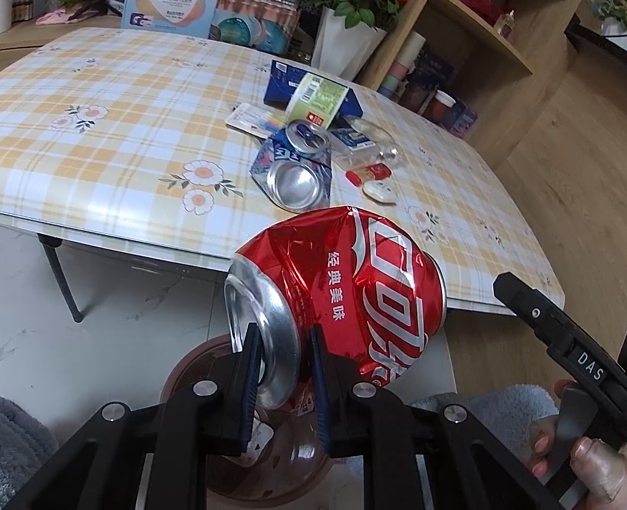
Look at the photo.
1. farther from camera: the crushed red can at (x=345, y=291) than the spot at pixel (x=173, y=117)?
no
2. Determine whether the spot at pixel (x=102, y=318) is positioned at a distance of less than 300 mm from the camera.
no
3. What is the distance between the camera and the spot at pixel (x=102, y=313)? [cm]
56.9 cm, roughly.
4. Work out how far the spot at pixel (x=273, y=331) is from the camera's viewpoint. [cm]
About 11.2 cm from the camera.
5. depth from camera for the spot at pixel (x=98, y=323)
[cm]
I'd say 55.3 cm.
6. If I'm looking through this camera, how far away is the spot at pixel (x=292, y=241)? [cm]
I'd estimate 12.8 cm.
